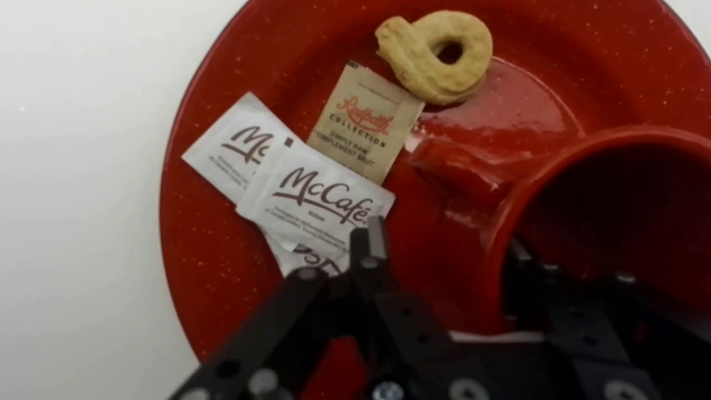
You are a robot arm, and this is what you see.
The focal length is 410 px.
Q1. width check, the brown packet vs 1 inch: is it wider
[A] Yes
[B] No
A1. [A] Yes

